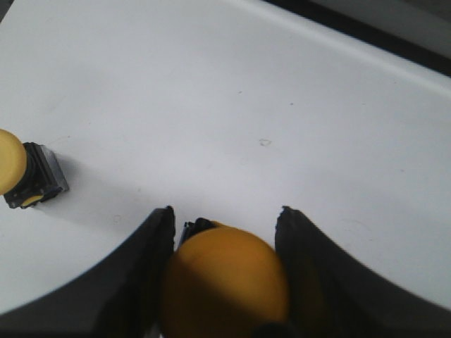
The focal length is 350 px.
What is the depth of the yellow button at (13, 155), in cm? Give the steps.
Physical size ≈ 2.7 cm
Opposite edges: (13, 135), (13, 187)
Size in pixels = 187 - 135 = 52 px
Distance = focal length * physical size / size in pixels = 350 * 2.7 / 52 = 18.2 cm
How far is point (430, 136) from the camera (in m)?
0.306
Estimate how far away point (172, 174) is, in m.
0.269
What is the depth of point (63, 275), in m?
0.241
